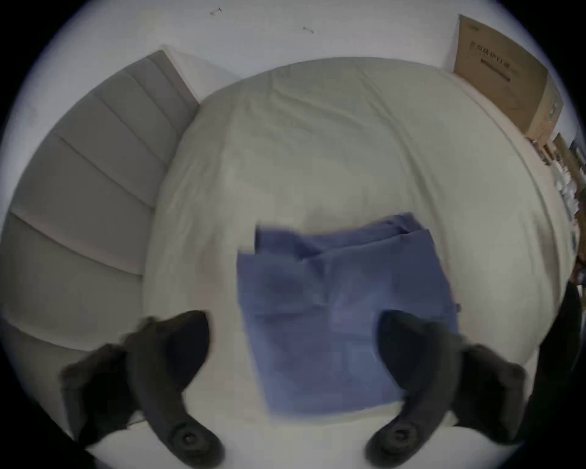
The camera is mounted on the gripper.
Q: For this image, determine the depth of the spot at pixel column 412, row 237. In centimetres, please. Answer in JSON.
A: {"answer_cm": 17.1}
Q: From where this photo was taken, how far away is the spot at pixel column 420, row 290, in centimetres? Answer in JSON.
A: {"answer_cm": 14.2}
Q: Let me know whether the spot at pixel column 287, row 212 is farther from the camera than 20cm. Answer in JSON.
A: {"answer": true}
Q: Using depth, how far is the spot at pixel column 410, row 245 from the spot at pixel column 375, row 159, in centimetres? Answer in JSON.
A: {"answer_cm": 14.4}
Q: 23cm: is the spot at pixel column 251, row 162 farther than that from the camera? Answer in JSON.
A: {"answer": true}
Q: Which of the spot at pixel column 375, row 159 and the spot at pixel column 410, row 245 is at the front, depth-wise? Answer in JSON.
A: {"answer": "spot at pixel column 410, row 245"}
